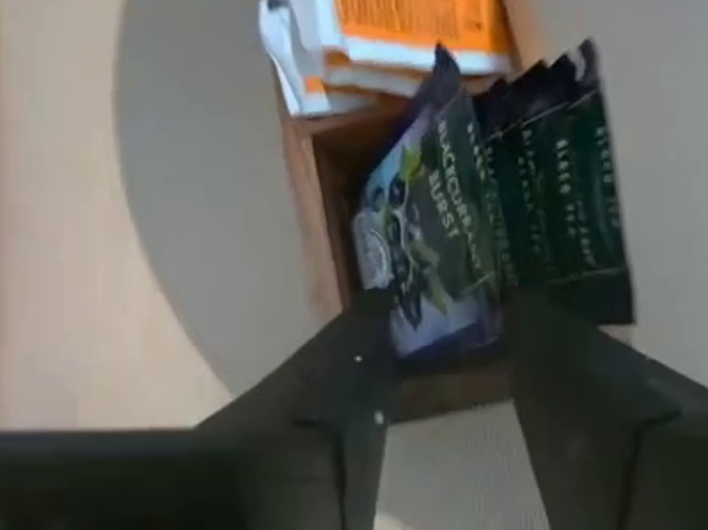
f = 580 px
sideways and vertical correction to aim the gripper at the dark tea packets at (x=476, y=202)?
Right 0.006 m, up 0.014 m.
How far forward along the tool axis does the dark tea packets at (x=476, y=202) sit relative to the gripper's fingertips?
0.021 m.
